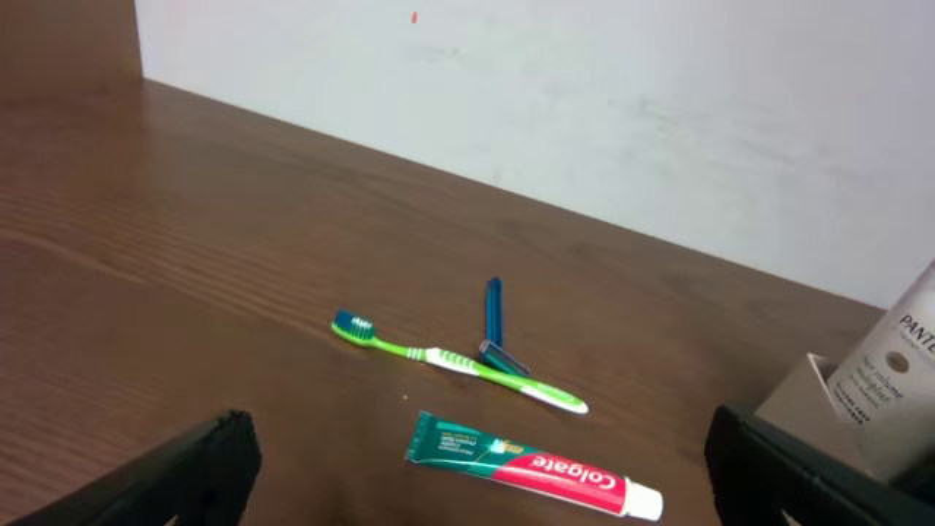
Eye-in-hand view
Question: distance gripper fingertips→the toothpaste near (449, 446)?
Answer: 187 millimetres

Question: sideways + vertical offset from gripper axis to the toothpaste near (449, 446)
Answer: left 12 millimetres, down 138 millimetres

